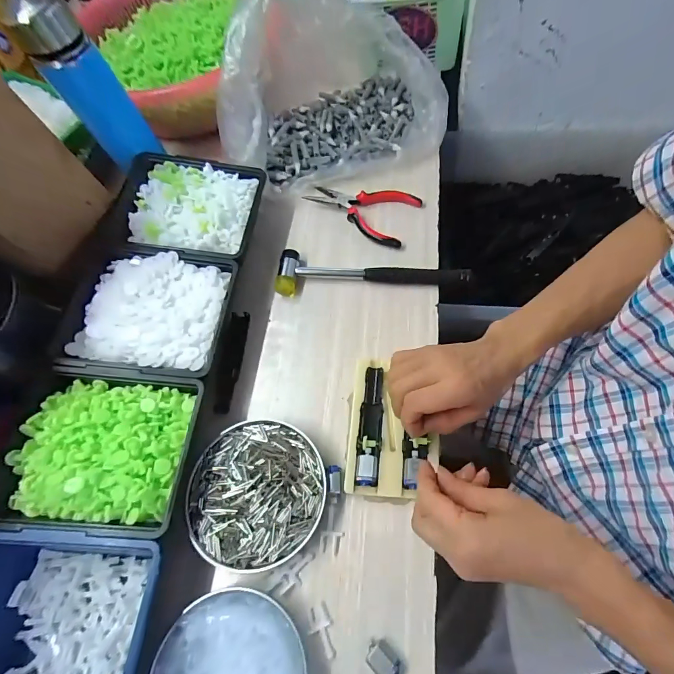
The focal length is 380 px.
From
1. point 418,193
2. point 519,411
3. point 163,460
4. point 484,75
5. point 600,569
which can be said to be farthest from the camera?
point 484,75

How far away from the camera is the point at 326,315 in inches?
18.62

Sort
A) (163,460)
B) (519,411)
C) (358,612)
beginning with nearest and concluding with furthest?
(358,612) → (163,460) → (519,411)

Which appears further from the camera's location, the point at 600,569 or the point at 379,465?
the point at 379,465

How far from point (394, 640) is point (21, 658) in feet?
1.09

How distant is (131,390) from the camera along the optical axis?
39.8 centimetres

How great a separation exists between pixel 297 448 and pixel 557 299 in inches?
11.79

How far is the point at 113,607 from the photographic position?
0.36 meters

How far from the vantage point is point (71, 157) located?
1.413 feet

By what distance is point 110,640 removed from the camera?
34.3 centimetres

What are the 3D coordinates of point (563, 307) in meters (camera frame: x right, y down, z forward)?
(0.222, -0.028, 0.343)

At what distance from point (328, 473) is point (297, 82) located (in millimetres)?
568

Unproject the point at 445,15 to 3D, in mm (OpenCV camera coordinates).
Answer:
(171, -491, 573)

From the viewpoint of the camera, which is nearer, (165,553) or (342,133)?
(165,553)

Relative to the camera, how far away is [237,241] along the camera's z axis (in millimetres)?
481

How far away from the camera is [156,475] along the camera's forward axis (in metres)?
0.36

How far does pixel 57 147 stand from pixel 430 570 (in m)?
0.55

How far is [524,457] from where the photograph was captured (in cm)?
42.7

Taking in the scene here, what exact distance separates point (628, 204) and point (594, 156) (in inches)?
4.22

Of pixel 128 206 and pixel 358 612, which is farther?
pixel 128 206

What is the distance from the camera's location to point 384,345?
43.8 cm

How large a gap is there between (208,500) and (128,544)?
6.8 cm

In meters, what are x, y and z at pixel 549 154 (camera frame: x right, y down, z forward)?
(0.392, -0.332, 0.655)
